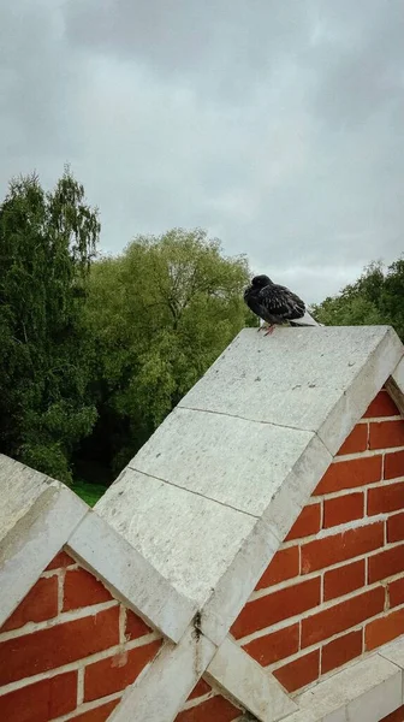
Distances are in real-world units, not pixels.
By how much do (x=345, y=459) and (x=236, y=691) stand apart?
70 cm

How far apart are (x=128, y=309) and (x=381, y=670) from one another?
27.6 metres

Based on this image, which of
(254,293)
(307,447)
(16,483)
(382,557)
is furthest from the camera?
(254,293)

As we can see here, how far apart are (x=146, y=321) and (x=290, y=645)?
1103 inches

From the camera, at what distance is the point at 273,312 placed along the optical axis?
3.30 meters

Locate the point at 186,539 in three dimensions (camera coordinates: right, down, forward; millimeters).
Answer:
(-41, 487, 1533)

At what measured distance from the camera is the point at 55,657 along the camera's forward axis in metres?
1.17

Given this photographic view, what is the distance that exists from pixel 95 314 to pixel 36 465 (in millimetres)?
8448

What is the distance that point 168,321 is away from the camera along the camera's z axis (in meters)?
29.8

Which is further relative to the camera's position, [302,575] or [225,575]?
[302,575]

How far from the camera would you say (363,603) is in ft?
5.98

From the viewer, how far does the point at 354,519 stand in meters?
1.76

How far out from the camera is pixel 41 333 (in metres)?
24.5

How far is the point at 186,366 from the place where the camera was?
91.0 ft

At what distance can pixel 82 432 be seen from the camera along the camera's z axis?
25.0 metres

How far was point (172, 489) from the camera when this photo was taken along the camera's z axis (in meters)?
1.71

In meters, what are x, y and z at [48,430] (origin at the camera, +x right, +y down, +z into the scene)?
(-6.83, 3.08, 25.03)

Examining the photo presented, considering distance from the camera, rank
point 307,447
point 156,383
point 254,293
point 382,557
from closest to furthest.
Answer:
1. point 307,447
2. point 382,557
3. point 254,293
4. point 156,383

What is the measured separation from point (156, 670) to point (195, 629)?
0.12 meters

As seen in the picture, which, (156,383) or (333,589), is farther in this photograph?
(156,383)

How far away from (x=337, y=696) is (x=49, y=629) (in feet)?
3.11

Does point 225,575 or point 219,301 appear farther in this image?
point 219,301

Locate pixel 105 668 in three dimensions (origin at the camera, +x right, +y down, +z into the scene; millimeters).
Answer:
(-215, 683, 1250)
